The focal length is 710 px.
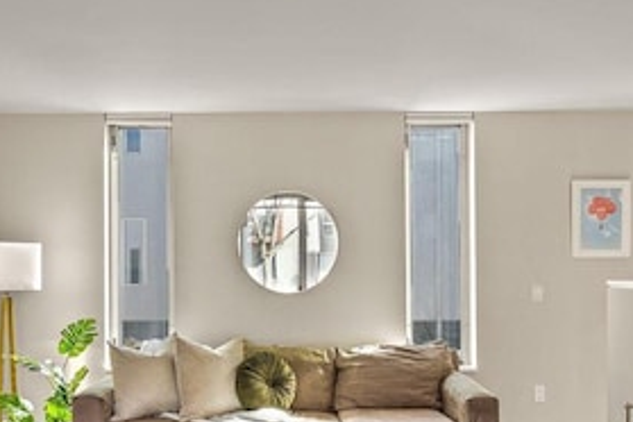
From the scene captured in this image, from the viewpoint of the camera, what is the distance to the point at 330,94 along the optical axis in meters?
4.47

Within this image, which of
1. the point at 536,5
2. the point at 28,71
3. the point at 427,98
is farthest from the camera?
the point at 427,98

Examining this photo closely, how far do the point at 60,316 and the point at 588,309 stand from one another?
3.70m

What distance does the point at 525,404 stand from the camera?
16.1 ft

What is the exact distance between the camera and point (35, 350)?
479 cm

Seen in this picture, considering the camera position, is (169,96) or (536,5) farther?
(169,96)

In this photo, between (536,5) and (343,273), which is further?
(343,273)

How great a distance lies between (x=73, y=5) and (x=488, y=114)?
10.1 feet

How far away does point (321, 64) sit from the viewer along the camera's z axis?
3.82 meters

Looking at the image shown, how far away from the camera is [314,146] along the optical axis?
501 centimetres

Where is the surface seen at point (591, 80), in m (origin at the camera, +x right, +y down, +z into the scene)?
(1.59, -0.74, 4.27)

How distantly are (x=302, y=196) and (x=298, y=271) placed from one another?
0.53 metres

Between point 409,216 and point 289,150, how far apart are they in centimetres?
97

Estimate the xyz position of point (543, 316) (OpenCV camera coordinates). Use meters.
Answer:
(1.58, 0.75, 4.99)

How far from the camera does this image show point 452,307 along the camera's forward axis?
5015mm

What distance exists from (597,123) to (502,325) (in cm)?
156

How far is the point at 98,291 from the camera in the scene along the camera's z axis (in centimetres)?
484

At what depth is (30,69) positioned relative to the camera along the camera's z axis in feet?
12.5

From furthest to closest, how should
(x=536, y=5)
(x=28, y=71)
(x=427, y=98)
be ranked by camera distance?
(x=427, y=98) → (x=28, y=71) → (x=536, y=5)

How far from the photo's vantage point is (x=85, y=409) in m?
3.78

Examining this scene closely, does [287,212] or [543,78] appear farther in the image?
[287,212]

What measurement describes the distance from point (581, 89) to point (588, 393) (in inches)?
82.0

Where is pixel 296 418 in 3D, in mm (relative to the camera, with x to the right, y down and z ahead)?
(-124, 1222, 4058)
